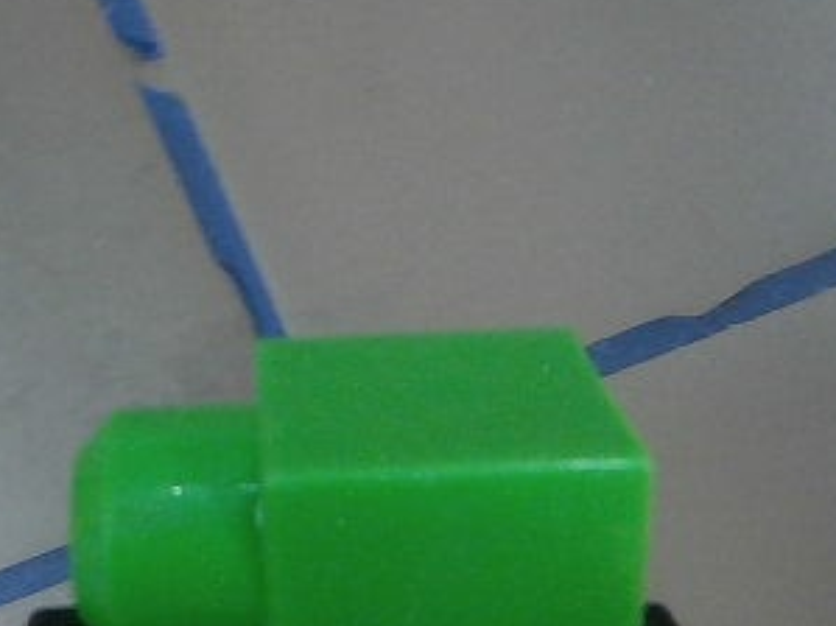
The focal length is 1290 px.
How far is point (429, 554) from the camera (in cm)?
12.8
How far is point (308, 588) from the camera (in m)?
0.129
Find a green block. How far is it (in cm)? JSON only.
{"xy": [362, 582], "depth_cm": 12.9}
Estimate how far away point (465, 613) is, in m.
0.130
